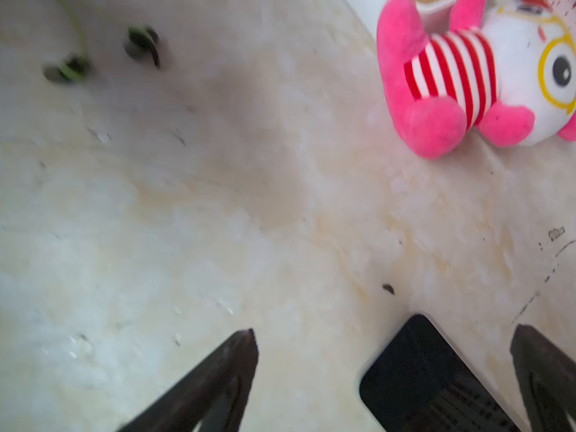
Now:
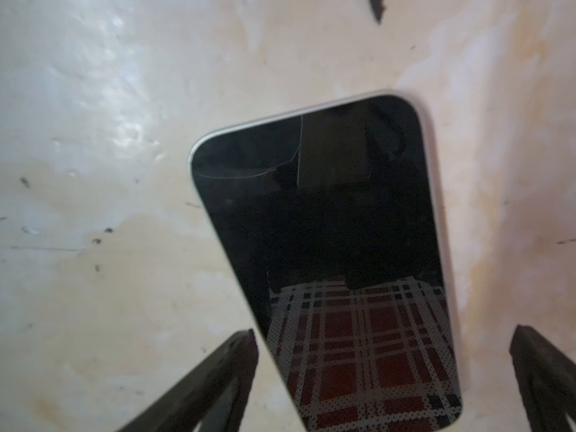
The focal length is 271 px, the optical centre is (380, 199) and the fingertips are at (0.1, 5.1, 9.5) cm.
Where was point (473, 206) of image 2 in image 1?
[465, 334]
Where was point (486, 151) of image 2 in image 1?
[454, 308]
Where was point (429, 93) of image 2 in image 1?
[421, 305]
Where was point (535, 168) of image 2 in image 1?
[477, 300]
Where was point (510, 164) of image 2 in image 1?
[466, 306]
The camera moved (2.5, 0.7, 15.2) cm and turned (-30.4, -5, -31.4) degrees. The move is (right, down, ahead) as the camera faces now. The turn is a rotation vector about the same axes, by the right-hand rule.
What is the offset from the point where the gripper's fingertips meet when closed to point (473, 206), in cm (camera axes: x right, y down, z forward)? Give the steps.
In image 1: (465, 334)
Lens distortion: small, but non-square pixels can throw off triangulation
Depth by eye ≈ 11.3 cm
Right of the camera = (x - centre x) × depth / focal length = (473 - 380) × 11.3 / 271 = 3.9 cm
Down from the camera = (y - centre y) × depth / focal length = (206 - 199) × 11.3 / 271 = 0.3 cm
Offset = (right, down, depth) - fingertips = (3.9, 0.3, 11.3) - (0.1, 5.1, 9.5) = (3.8, -4.8, 1.8) cm
Between the fingers? no
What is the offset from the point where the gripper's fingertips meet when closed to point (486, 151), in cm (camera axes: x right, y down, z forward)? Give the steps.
In image 1: (454, 308)
Lens distortion: small, but non-square pixels can throw off triangulation
Depth by eye ≈ 10.6 cm
Right of the camera ≈ 4.1 cm
Down from the camera ≈ -1.7 cm
Offset = (right, down, depth) - fingertips = (4.1, -1.7, 10.6) - (0.1, 5.1, 9.5) = (4.0, -6.8, 1.1) cm
Between the fingers? no
